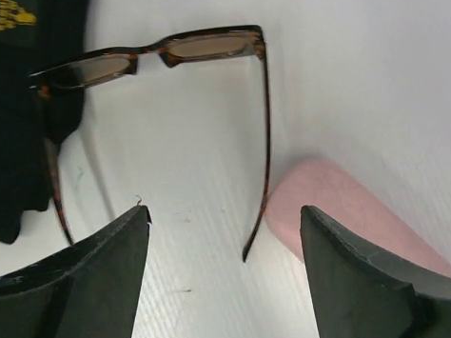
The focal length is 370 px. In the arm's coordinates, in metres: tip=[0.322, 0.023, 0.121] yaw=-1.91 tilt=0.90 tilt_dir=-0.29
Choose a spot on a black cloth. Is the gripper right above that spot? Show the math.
Black cloth: at (6, 3)
Where the gripper would land: (235, 196)
Gap right in the picture ≈ -0.153 m
Gap up in the picture ≈ 0.130 m
Picture right, in the arm's axes = (cos(yaw), sin(yaw)) = (cos(-1.91), sin(-1.91)) = (-0.333, -0.943)
Picture up, in the arm's axes = (-sin(yaw), cos(yaw)) = (0.943, -0.333)
Move = gap right × picture right + gap up × picture up = -0.153 × (-0.333, -0.943) + 0.130 × (0.943, -0.333) = (0.174, 0.101) m
Goal = tip + move = (0.322, 0.023) + (0.174, 0.101) = (0.496, 0.124) m
Distance to move = √(0.174² + 0.101²) = 0.201 m
Lined up (within 0.02 m)? 0.201 ≥ 0.02, so no
